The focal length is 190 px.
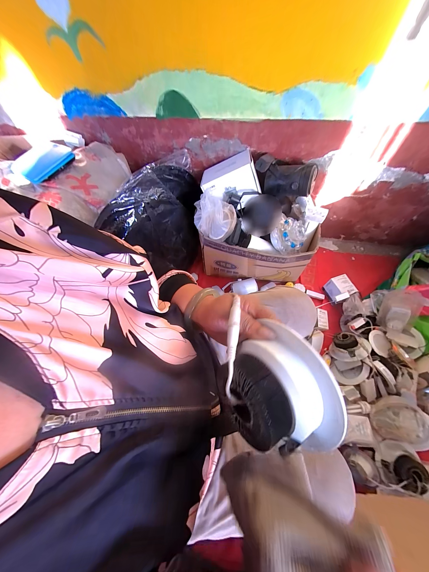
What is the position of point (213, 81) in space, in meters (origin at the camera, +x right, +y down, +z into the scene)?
(-0.003, -0.580, 0.528)

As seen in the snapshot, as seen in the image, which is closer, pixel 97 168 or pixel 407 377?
pixel 407 377

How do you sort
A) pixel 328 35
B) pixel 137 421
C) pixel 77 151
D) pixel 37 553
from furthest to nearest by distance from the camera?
1. pixel 77 151
2. pixel 328 35
3. pixel 137 421
4. pixel 37 553

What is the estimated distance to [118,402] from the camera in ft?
0.552

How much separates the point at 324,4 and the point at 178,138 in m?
0.496

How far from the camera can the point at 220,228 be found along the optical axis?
2.128 ft

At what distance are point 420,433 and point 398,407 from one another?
7.8cm

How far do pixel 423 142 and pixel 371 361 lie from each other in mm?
704

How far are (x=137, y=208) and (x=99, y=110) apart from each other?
1.382 feet

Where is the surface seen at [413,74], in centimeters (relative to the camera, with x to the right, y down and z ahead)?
(49.4, -52.4, 46.3)

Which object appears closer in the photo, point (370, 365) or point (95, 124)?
point (370, 365)

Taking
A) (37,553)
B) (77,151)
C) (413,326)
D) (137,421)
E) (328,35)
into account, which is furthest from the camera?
(77,151)

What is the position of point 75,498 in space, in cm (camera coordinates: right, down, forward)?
(-9.5, 14.5, 12.7)

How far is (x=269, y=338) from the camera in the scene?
0.192 meters

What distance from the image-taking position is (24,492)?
0.362ft

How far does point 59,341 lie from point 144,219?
2.297ft

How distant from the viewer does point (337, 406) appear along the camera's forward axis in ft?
0.513

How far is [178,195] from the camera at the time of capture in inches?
31.97

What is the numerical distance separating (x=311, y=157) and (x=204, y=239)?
482 mm

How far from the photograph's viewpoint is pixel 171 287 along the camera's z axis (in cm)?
31.7

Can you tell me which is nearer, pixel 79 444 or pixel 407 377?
pixel 79 444

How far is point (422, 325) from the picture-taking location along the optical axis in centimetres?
69.4

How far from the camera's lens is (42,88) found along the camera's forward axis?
0.722 meters
